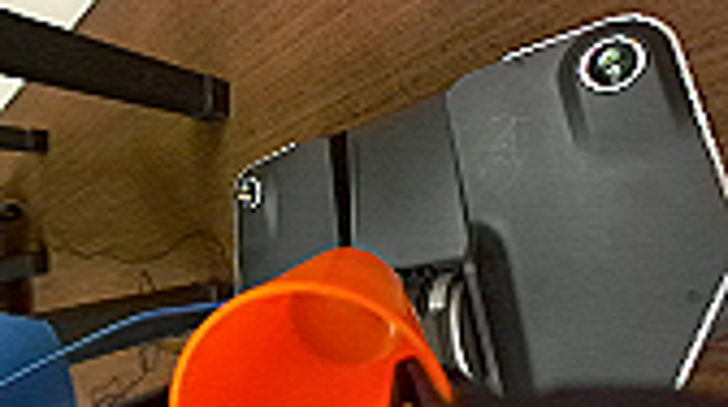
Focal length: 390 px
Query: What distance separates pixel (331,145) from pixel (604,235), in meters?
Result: Approximately 0.389 m.
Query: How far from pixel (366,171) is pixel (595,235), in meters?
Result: My estimate is 0.325 m.
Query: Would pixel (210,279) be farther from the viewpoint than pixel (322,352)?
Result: Yes
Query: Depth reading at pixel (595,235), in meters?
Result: It's roughly 0.394 m from the lens.
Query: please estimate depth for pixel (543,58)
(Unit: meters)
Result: I'd estimate 0.437 m.
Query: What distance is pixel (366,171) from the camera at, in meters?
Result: Around 0.608 m.
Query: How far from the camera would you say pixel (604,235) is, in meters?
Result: I'd say 0.391 m.
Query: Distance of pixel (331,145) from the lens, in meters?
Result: Depth: 0.617 m.
